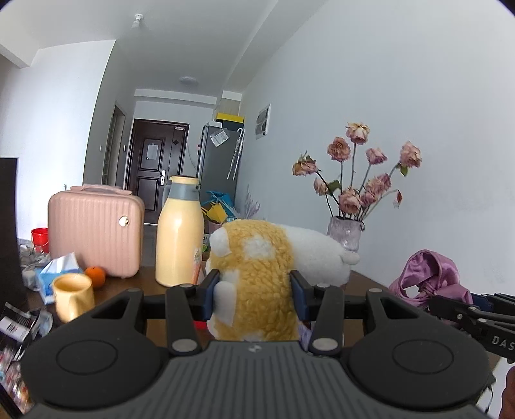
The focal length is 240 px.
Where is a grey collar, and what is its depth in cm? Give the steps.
Position in the image: (184, 191)
Edge pixels: (169, 190), (199, 192)
Size in the image = sqrt((199 - 169)^2 + (192 - 190)^2) = 30 px
Actual size ≈ 8.5 cm
Distance = focal length * actual size / size in the image = 240 * 8.5 / 30 = 68.0 cm
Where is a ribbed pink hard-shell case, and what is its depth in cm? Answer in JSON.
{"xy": [97, 230], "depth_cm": 55.5}
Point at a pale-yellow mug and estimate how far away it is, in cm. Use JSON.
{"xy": [73, 301], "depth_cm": 33.3}
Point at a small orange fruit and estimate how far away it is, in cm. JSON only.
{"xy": [96, 276], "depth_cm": 51.2}
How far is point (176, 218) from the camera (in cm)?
62.6
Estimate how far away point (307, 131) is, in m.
1.576
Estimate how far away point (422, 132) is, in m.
0.707
